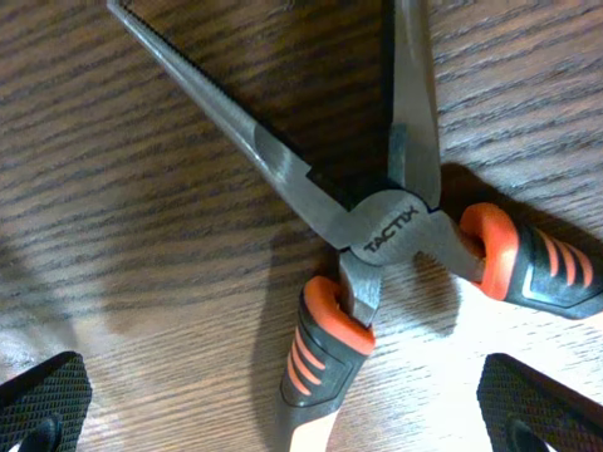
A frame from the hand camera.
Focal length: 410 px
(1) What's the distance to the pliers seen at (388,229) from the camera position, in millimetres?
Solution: 77 mm
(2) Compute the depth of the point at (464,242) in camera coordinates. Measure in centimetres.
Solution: 8.1 cm
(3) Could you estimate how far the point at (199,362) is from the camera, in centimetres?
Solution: 10.7 cm
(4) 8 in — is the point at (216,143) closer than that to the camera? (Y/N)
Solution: Y
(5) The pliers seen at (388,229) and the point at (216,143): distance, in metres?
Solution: 0.038 m
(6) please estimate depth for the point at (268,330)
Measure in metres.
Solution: 0.104 m
